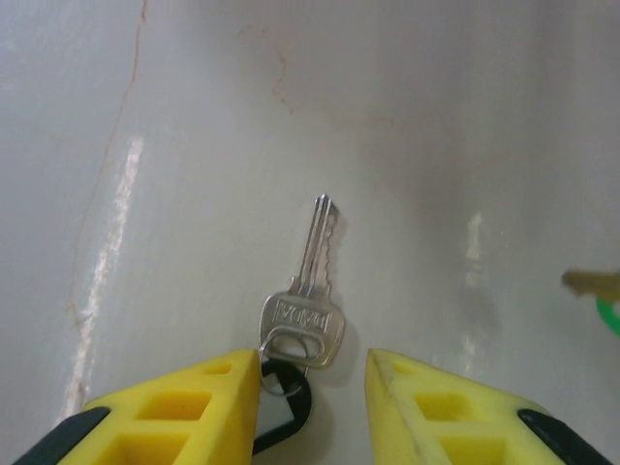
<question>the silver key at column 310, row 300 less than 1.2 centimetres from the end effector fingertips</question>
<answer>no</answer>
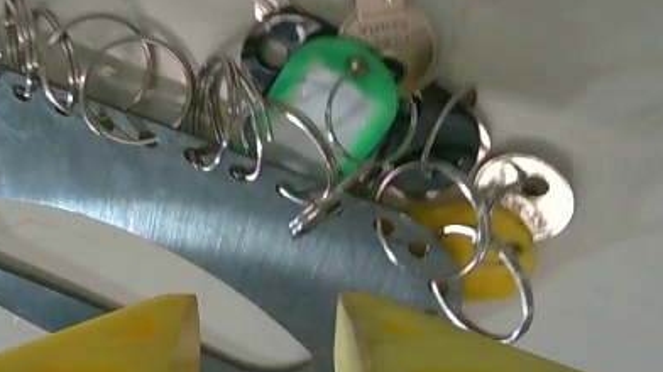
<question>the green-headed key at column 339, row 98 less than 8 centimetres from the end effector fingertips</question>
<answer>yes</answer>
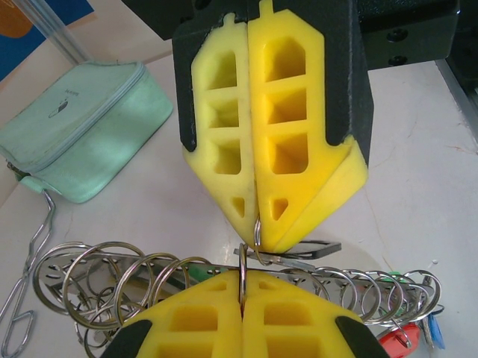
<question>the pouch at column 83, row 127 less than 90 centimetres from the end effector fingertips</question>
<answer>yes</answer>
